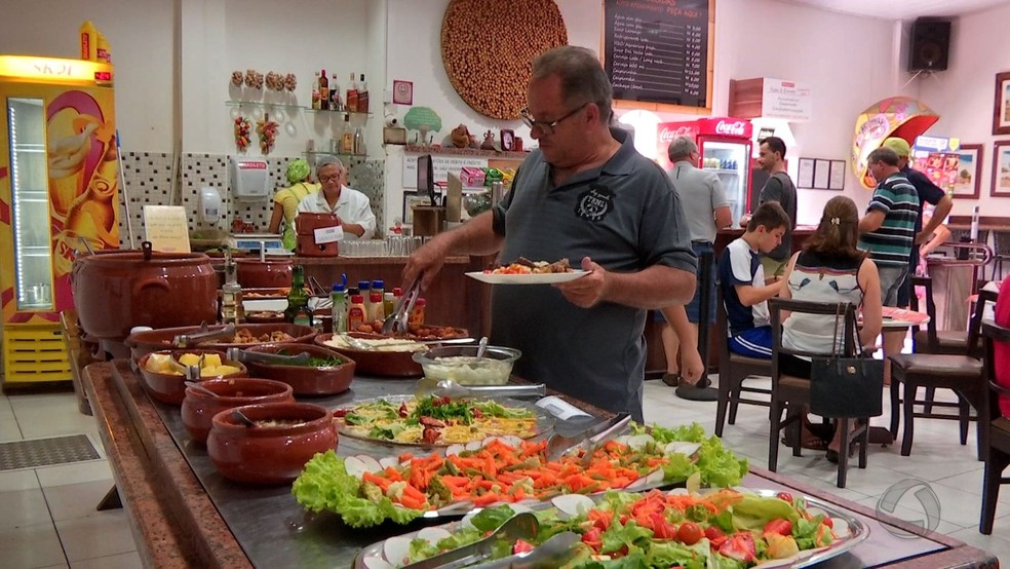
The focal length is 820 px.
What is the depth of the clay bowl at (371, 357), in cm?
209.4
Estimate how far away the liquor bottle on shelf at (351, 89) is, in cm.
746.9
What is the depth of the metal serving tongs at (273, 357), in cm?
184.3
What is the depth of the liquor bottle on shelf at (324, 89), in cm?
739.1
